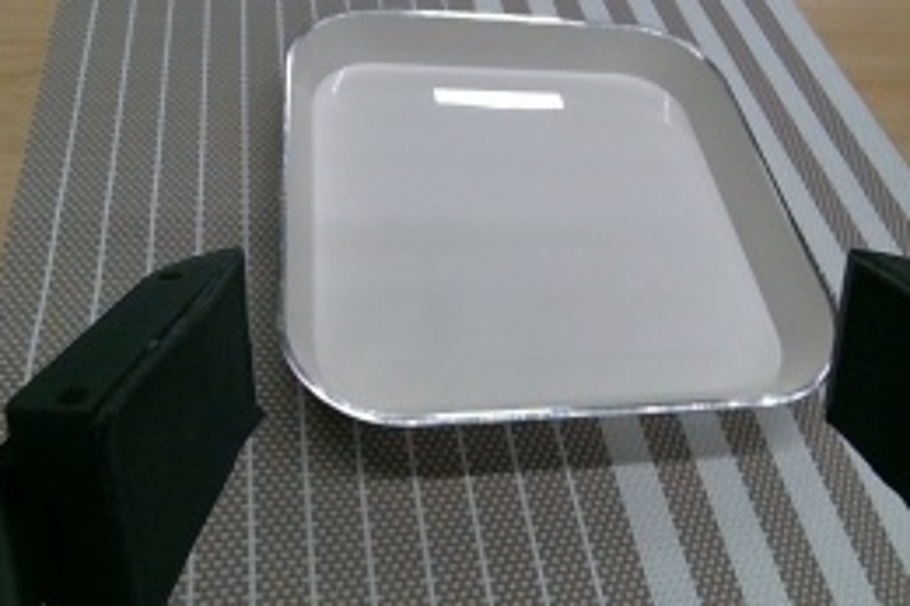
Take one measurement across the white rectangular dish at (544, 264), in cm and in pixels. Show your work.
Physical size ~ 15.4 cm
Opposite edges: (285, 220), (789, 220)
Size in the image = 789 - 285 = 504 px
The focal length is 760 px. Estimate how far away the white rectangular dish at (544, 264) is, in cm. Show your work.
Depth = focal length * physical size / size in the image = 760 * 15.4 / 504 = 23.2 cm
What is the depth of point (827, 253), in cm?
25.0
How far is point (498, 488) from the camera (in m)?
0.184
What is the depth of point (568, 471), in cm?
19.0
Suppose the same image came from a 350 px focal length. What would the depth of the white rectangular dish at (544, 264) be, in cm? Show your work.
Depth = focal length * physical size / size in the image = 350 * 15.4 / 504 = 10.7 cm
